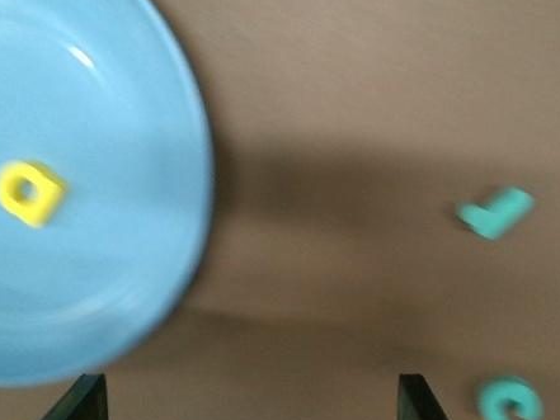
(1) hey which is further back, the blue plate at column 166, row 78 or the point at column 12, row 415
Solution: The more distant is the point at column 12, row 415.
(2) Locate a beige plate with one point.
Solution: I can't see the beige plate here.
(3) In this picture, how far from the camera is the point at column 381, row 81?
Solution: It's 20.0 cm away.
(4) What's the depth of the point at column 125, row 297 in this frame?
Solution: Depth: 21.8 cm.
